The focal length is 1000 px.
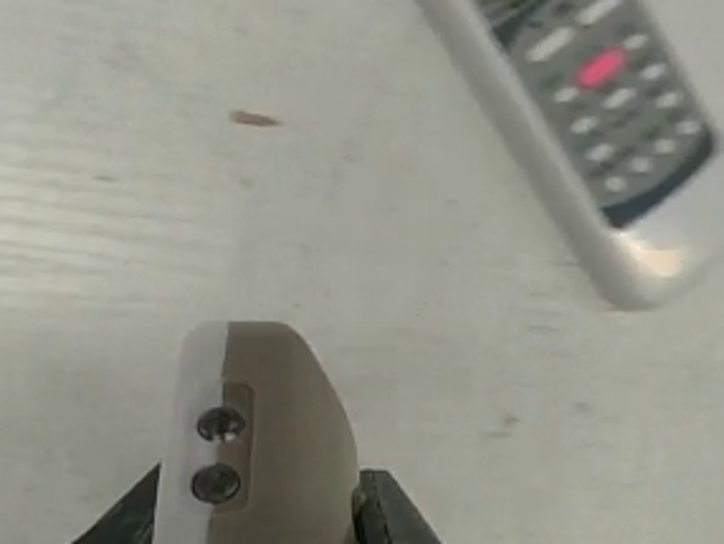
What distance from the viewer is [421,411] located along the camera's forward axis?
285mm

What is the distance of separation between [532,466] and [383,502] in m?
0.181

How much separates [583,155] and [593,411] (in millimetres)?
77

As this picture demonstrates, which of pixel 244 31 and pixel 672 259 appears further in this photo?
pixel 672 259

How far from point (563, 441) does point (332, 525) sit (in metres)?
0.205

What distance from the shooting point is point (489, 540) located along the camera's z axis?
0.291m

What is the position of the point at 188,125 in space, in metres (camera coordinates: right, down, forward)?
(-0.046, -0.038, 0.267)

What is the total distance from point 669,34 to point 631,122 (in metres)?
0.042

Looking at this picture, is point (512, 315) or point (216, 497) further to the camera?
point (512, 315)

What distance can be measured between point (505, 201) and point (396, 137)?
0.123ft

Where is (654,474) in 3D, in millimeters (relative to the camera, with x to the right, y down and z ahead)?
(91, 63, 309)

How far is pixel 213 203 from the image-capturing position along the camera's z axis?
26.8 cm

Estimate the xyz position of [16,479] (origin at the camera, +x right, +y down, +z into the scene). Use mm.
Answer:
(-89, 54, 249)

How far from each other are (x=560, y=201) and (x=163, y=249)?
11.4 centimetres

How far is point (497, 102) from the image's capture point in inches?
11.27

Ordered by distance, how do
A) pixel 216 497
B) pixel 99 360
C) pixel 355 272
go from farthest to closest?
1. pixel 355 272
2. pixel 99 360
3. pixel 216 497

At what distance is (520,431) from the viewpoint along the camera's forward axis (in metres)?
0.295

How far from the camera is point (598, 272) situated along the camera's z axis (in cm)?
29.8

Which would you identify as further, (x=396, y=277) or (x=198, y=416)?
(x=396, y=277)

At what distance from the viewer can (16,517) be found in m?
0.249

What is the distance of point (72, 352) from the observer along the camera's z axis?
255 millimetres

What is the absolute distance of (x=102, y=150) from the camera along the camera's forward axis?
10.21 inches

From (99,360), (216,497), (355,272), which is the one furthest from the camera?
(355,272)
